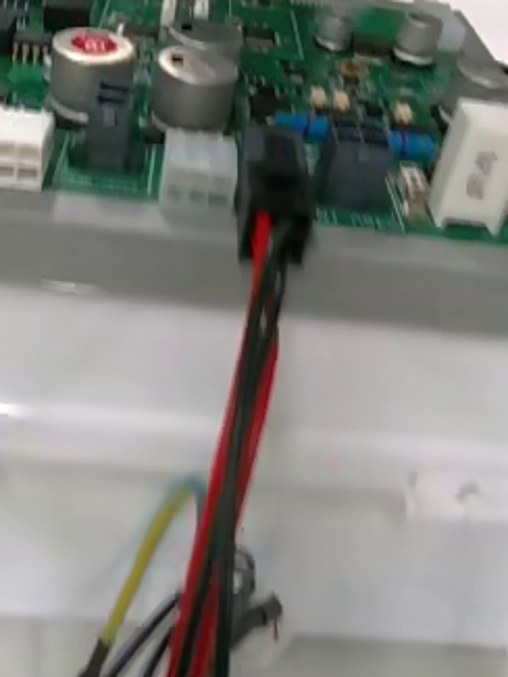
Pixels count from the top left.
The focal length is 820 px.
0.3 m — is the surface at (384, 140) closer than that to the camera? yes
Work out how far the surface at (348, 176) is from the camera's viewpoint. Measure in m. Estimated at 0.157 m.
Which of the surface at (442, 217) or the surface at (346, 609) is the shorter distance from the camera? Going with the surface at (442, 217).
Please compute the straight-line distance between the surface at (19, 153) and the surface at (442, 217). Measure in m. Roughly 0.082 m.
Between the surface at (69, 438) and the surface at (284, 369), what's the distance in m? It comes to 0.048 m.
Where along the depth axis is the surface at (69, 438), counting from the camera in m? It's about 0.177 m away.
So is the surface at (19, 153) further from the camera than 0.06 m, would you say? yes
